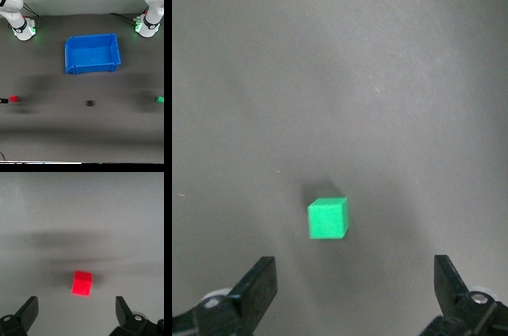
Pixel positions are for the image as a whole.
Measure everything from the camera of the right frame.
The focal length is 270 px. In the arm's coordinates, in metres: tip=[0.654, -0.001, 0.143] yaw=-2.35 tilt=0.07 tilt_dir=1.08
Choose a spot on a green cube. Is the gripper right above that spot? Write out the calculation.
Green cube: at (328, 218)
Spot straight below the gripper: (372, 212)
Error right in the image ≈ -0.042 m
Error up in the image ≈ 0.002 m
Image right, in the arm's axes = (cos(yaw), sin(yaw)) = (cos(-2.35), sin(-2.35)) = (-0.703, -0.711)
Image up, in the arm's axes = (-sin(yaw), cos(yaw)) = (0.711, -0.703)
Move = error right * image right + error up * image up = -0.042 * (-0.703, -0.711) + 0.002 * (0.711, -0.703) = (0.031, 0.028) m
New position = tip + move = (0.654, -0.001) + (0.031, 0.028) = (0.685, 0.027) m
Length of the move = sqrt(0.031^2 + 0.028^2) = 0.042 m
Lined up (within 0.02 m)? 0.042 >= 0.02, so no
